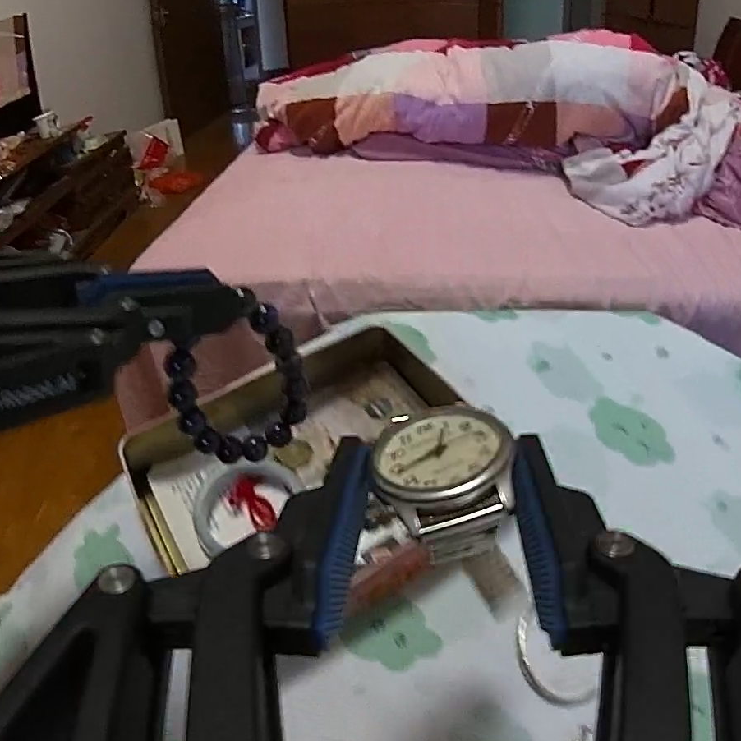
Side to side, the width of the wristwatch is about 3.0 centimeters.
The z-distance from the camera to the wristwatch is 11.2 centimeters.
